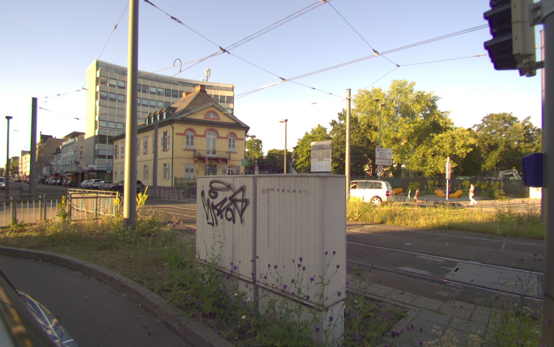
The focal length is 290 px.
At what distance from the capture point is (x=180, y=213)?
1256cm

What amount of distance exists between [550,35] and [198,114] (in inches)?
1502

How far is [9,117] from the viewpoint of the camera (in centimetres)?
1496

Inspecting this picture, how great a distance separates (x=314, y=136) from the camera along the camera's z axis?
79946 mm

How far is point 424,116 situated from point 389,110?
30.5ft

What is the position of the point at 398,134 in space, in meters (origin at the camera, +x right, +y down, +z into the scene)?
(22.45, -6.59, 51.54)

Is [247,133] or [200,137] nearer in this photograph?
[200,137]

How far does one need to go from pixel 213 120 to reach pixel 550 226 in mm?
35050

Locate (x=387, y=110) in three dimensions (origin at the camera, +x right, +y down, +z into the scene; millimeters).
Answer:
(21372, -11289, 53638)

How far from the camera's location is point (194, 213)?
1251 centimetres

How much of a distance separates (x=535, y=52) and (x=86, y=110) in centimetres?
8512

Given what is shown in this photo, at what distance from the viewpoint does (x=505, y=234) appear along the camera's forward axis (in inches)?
320

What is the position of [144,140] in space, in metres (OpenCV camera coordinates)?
(-19.35, -4.75, 43.40)

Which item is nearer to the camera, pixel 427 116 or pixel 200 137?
pixel 200 137

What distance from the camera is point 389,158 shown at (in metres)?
26.4

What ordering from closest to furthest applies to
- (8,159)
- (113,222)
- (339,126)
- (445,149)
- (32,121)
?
(113,222), (8,159), (32,121), (445,149), (339,126)

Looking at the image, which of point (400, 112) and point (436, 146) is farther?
point (400, 112)

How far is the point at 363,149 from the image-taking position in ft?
191

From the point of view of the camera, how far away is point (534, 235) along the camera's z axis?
7768 millimetres

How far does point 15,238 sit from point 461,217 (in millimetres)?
13580

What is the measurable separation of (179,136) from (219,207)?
22.9 meters

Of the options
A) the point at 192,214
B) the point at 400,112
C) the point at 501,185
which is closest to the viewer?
the point at 192,214

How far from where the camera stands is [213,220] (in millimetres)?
10541
